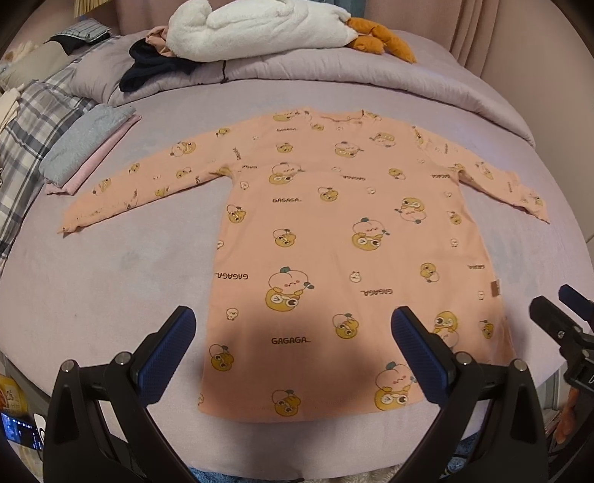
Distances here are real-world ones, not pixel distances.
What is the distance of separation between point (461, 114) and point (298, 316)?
69.3cm

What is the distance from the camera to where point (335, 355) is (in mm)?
190

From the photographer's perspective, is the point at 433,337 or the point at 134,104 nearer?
the point at 433,337

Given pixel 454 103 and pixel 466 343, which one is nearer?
pixel 466 343

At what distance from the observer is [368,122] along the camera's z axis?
37.8 centimetres

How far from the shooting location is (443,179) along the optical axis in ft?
1.018

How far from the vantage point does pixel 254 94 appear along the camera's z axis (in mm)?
453

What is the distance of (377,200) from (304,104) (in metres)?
0.285

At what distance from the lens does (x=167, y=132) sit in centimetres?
38.2

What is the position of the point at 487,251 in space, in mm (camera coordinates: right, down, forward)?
(274, 14, 253)

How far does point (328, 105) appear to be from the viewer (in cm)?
42.2

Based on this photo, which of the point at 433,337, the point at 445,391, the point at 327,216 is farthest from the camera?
the point at 327,216

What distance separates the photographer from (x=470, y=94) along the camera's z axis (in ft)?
1.436

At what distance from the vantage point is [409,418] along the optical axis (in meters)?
0.154

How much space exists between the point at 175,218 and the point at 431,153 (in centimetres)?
42.5

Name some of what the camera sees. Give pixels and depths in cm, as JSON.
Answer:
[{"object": "rolled duvet", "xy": [334, 73], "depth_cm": 47.1}, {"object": "bed", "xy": [106, 297], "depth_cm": 21.1}]

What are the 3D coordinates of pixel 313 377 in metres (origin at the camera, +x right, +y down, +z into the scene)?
(0.014, 0.119, 0.179)

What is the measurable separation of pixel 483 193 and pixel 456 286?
8.76 inches
